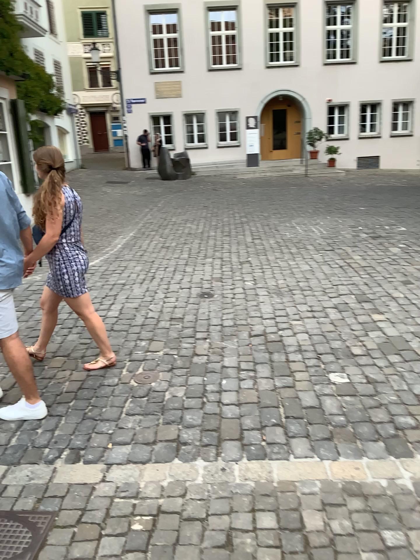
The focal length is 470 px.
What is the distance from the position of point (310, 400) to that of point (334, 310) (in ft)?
5.24

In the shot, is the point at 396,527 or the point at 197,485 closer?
the point at 396,527

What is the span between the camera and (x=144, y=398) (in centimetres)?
313

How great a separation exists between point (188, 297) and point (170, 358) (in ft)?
4.52

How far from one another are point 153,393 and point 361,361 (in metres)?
1.57

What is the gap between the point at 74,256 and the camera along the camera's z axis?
3324 millimetres

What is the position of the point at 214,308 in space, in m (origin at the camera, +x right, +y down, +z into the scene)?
(0.04, 0.30, 4.66)

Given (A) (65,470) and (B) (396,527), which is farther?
(A) (65,470)

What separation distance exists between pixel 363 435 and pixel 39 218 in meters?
2.38

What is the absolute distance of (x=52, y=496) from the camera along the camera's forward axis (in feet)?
7.50

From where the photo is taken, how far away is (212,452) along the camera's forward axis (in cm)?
258

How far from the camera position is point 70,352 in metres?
3.84

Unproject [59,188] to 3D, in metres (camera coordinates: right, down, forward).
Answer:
(-1.00, -0.60, 3.09)

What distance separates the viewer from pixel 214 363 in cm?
358

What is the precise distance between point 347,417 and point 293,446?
17.8 inches

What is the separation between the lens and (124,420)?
290 centimetres

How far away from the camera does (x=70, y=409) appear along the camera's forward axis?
119 inches

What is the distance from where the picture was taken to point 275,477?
94.0 inches

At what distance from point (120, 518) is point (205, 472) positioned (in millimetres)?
493

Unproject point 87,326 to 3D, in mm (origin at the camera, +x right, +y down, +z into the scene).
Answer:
(-918, 354, 3473)
